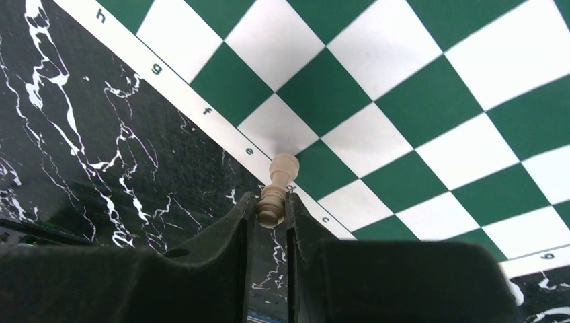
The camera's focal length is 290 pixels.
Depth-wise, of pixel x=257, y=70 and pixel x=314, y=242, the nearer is pixel x=314, y=242.
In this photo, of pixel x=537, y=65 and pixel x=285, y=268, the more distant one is pixel x=285, y=268.
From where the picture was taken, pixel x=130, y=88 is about 0.183 metres away.
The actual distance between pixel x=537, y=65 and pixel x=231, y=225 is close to 0.141 metres.
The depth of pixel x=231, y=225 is 0.098 metres.
